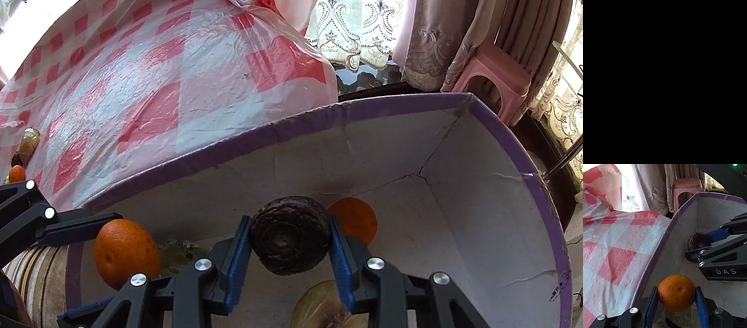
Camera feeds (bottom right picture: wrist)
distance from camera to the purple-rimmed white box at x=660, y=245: 0.158 meters
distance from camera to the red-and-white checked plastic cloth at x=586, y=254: 0.193 meters
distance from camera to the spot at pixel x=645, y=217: 0.211 meters
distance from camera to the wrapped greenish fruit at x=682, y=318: 0.140 meters
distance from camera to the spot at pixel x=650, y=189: 0.916 meters
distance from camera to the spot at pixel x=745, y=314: 0.147 meters
